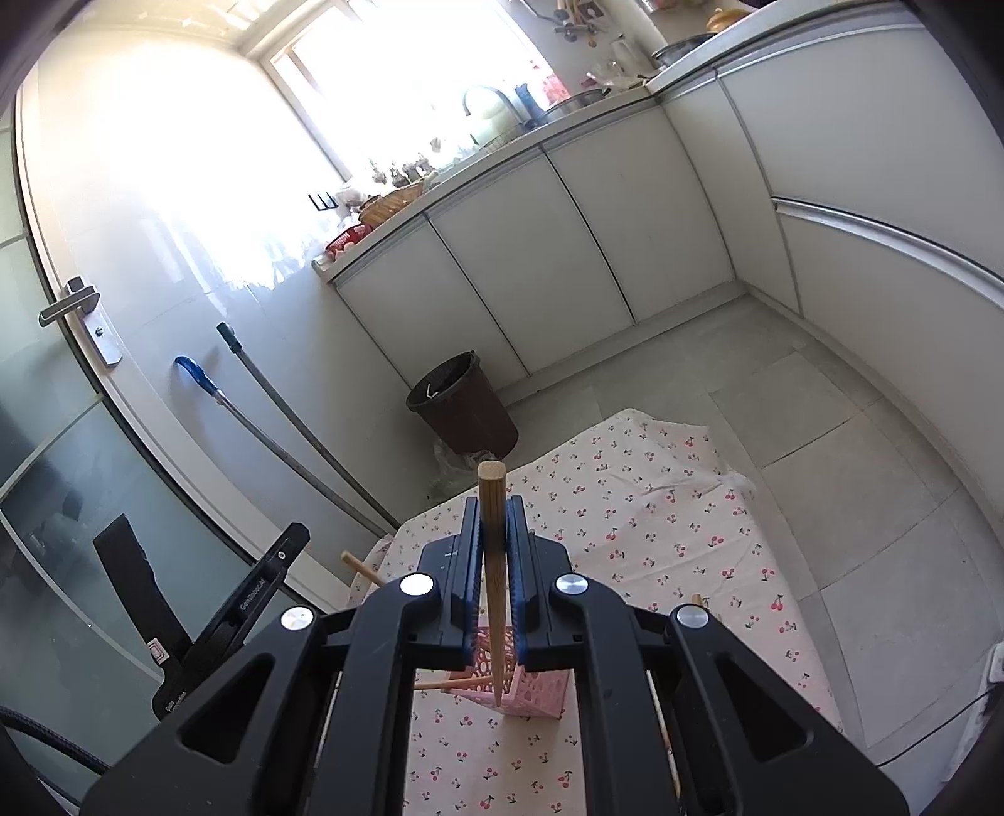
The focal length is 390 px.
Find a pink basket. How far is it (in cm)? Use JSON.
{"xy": [531, 692], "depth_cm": 26.4}
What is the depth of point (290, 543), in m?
0.228
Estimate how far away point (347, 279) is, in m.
1.153
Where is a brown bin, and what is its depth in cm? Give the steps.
Position in the image: (455, 398)
Edges: (434, 431), (497, 397)
Size in the image = √((497 - 434)² + (431 - 397)²) = 72 px
Actual size ≈ 21.0 cm
Depth = focal length × actual size / size in the image = 390 × 21.0 / 72 = 113.8 cm
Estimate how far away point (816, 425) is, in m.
0.603
